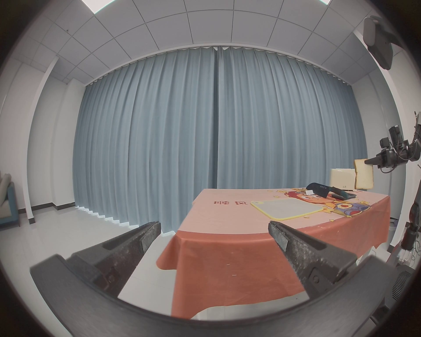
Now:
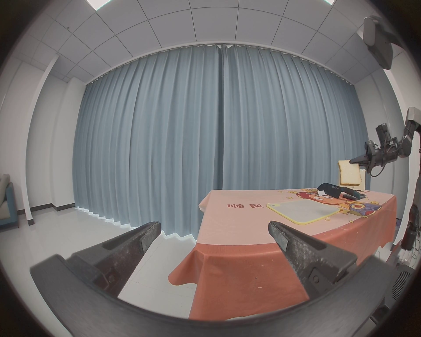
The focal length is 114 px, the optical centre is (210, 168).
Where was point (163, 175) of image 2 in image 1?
[160, 175]
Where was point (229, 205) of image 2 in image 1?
[215, 202]
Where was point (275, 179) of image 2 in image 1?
[268, 179]
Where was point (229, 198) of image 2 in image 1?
[218, 196]
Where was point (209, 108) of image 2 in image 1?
[205, 110]
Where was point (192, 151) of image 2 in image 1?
[188, 152]
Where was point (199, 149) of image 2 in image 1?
[194, 150]
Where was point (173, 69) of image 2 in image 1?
[170, 71]
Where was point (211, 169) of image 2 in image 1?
[206, 169]
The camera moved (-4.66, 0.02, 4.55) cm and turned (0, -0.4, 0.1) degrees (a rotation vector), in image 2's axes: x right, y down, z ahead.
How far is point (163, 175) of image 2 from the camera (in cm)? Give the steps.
Same point in image 1: (160, 175)
Lens distortion: small
With the camera's turn undone = (160, 175) rotated by (0, 0.4, -0.1) degrees = (161, 175)
Shift in x = 161 - 163 = -2 px, too small to triangulate
Depth ~ 128.6 cm
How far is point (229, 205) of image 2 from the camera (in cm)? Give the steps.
Same point in image 1: (215, 202)
Lens distortion: small
With the camera's turn undone = (215, 202) rotated by (0, 0.4, -0.1) degrees = (216, 202)
Shift in x = 216 - 229 = -13 px
Pixels from centre = 216 - 210 = 6 px
Depth = (focal length * move right - pixels from centre * move ahead) / shift = (114 * (-4.66) - 6 * 4.55) / (-13) = (-531.24 - 27.3) / (-13) = -558.54 / (-13) = 43.0 cm
